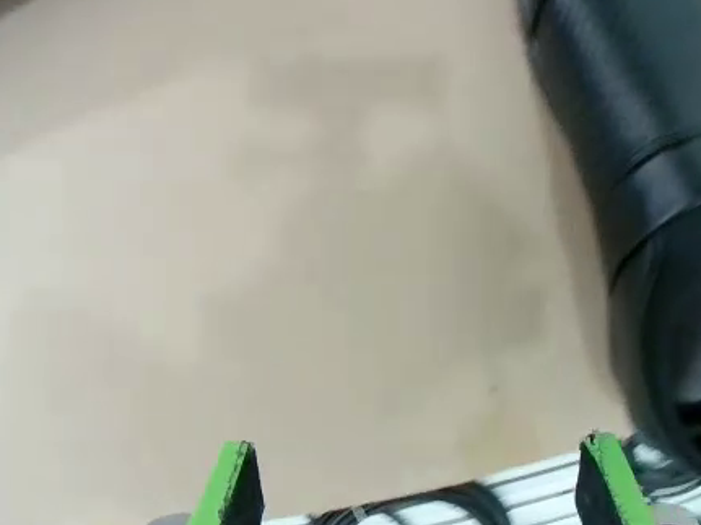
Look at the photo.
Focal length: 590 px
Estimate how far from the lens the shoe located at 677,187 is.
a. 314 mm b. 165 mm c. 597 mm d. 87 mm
b. 165 mm
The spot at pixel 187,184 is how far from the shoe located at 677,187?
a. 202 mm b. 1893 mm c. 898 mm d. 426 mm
a. 202 mm
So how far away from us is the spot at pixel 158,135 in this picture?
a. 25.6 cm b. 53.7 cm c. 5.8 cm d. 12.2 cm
a. 25.6 cm
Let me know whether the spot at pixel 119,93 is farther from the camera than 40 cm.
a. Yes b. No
b. No
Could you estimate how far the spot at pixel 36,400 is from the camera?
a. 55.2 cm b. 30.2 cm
b. 30.2 cm
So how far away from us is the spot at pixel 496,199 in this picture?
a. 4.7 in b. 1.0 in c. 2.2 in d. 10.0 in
d. 10.0 in
